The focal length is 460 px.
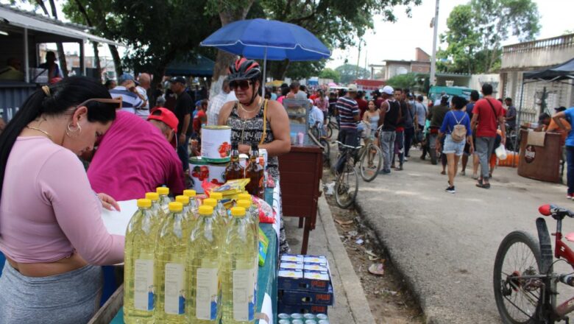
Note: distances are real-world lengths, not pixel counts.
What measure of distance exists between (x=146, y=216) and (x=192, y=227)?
19 centimetres

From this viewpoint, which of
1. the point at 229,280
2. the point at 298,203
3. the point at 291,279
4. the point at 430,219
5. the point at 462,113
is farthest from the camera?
the point at 462,113

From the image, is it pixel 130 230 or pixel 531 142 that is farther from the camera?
pixel 531 142

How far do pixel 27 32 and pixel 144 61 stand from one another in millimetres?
7363

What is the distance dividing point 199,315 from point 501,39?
57853 mm

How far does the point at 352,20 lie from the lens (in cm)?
1551

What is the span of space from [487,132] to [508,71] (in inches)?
964

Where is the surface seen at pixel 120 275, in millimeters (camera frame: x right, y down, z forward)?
(-818, 558, 2271)

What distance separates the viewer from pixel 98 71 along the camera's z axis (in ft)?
50.6

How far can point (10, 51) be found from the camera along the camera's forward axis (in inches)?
485

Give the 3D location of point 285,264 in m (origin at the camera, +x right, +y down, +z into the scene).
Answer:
(-0.01, 0.78, 3.54)

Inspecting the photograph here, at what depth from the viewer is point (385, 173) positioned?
36.5 ft

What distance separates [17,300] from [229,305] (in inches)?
36.0

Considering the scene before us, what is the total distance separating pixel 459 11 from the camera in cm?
5184

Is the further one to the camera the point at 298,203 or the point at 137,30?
the point at 137,30

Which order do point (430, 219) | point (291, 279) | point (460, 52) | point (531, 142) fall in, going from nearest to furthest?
point (291, 279) → point (430, 219) → point (531, 142) → point (460, 52)

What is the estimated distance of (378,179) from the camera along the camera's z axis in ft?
34.2

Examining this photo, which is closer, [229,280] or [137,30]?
[229,280]

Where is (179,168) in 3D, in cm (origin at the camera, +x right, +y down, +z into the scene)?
(-69, 4, 297)

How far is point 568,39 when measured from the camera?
23.5 m

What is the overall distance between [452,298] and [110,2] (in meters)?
16.2

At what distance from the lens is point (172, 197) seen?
10.2 feet

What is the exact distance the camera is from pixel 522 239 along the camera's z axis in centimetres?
390
